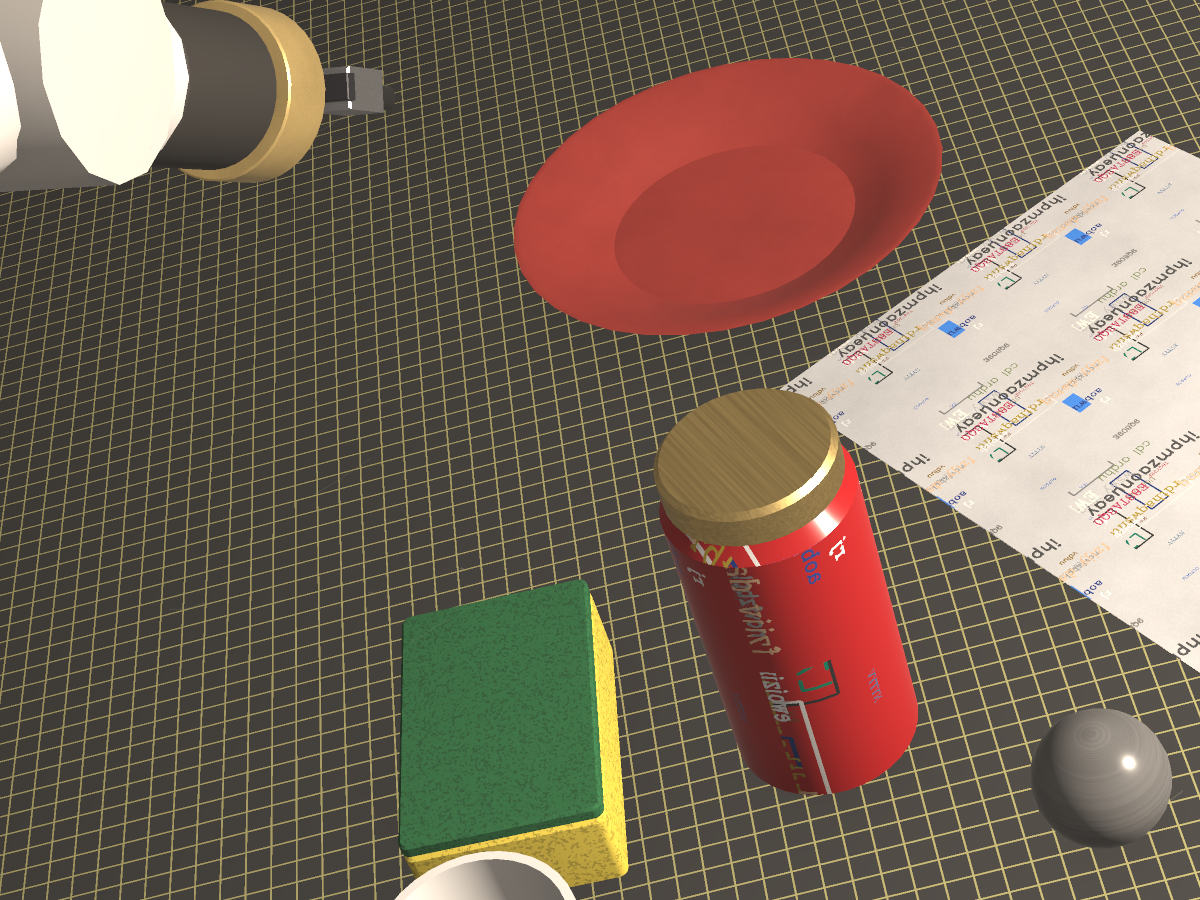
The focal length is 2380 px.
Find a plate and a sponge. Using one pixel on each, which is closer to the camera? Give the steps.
Plate: pixel (728, 196), depth ≈ 108.1 cm
Sponge: pixel (512, 735), depth ≈ 82.7 cm
Depths: 82.7 < 108.1
Closer to the camera: sponge
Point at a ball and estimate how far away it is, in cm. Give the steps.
Position in the image: (1100, 778)
Edge pixels: (1042, 739), (1159, 817)
Apparent size = √((1159 - 1042)² + (817 - 739)²) = 141 px
Physical size ≈ 4.4 cm
Distance = focal length × physical size / apparent size = 2380 × 4.4 / 141 = 74.3 cm
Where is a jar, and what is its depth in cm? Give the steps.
Position in the image: (786, 589)
Edge pixels: (695, 622), (879, 561)
Apparent size = √((879 - 695)² + (622 - 561)²) = 194 px
Physical size ≈ 6.3 cm
Distance = focal length × physical size / apparent size = 2380 × 6.3 / 194 = 77.3 cm
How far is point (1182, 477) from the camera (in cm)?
88.8
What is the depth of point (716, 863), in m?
0.81
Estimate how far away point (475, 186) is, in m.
1.15
